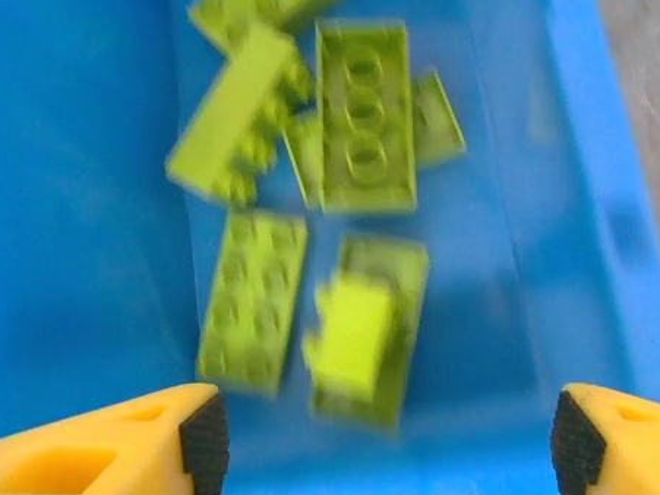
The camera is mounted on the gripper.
Edge to edge, how wide is the lime green studded brick at <237, 125>? Answer: 30 millimetres.
How long do you think the lime green studded brick at <237, 125> is? Answer: 66 millimetres.
Distance of the lime green studded brick at <237, 125> from the lens? Answer: 203 millimetres.
